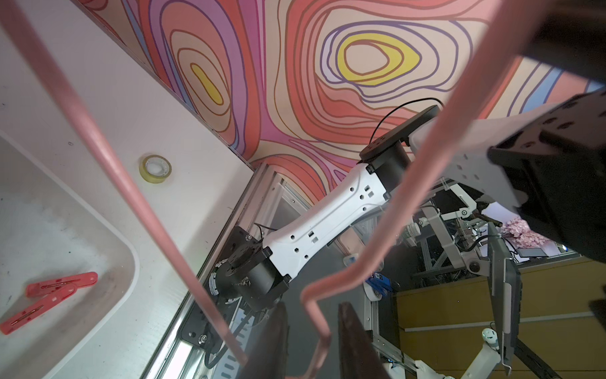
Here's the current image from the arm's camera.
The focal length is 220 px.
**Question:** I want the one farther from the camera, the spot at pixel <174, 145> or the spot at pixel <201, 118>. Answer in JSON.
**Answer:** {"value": "spot at pixel <201, 118>"}

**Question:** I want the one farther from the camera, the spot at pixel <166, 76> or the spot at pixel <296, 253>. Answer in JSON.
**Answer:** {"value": "spot at pixel <166, 76>"}

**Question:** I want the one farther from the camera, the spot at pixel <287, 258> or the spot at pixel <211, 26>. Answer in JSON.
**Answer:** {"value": "spot at pixel <211, 26>"}

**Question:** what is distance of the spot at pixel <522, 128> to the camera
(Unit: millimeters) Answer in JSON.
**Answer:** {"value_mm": 139}

